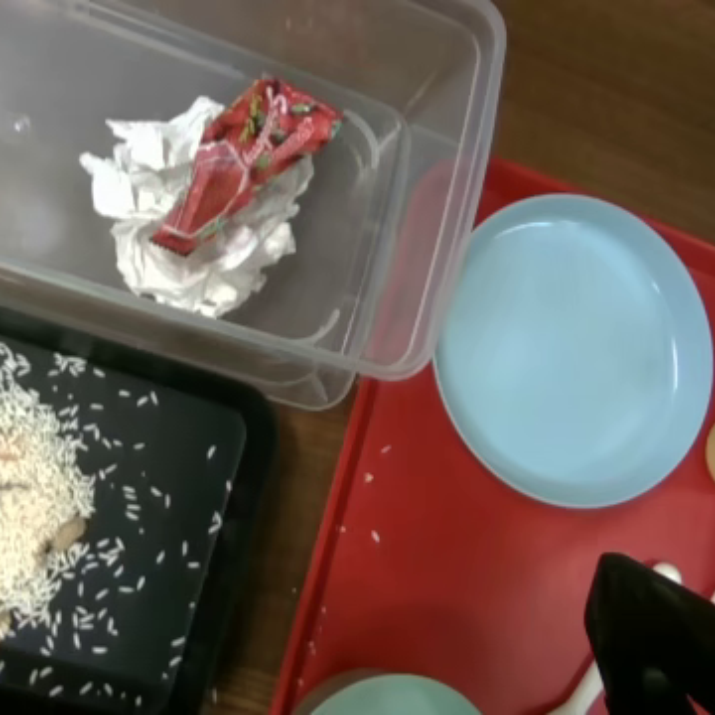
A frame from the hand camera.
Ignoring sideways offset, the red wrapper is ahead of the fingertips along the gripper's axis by 29.4 centimeters.
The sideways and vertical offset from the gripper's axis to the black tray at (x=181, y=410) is 5.3 centimeters left and 10.4 centimeters down.
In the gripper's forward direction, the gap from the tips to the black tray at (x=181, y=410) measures 22.6 centimeters.
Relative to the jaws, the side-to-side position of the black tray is 5.3 centimeters left.
